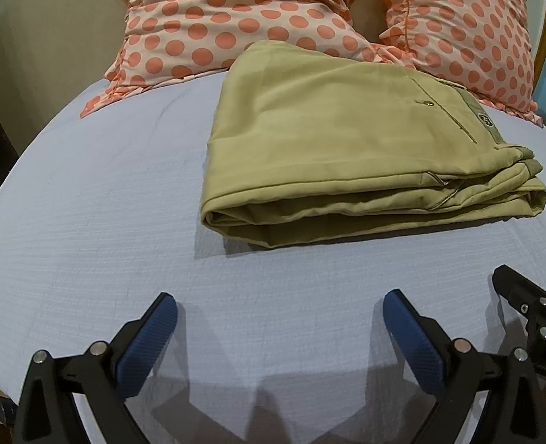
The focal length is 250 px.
The lilac bed sheet @ 101,214 to the spot at 193,21, how far? -> 11.7 in
State how much farther from the camera the lilac bed sheet @ 101,214 is than the spot at 153,272. -> 1.1 in
Given the spot at 204,411 and the spot at 391,75, return the one closer to the camera. -> the spot at 204,411
Give the depth of the spot at 274,397 relative to the camera. -> 3.5 in
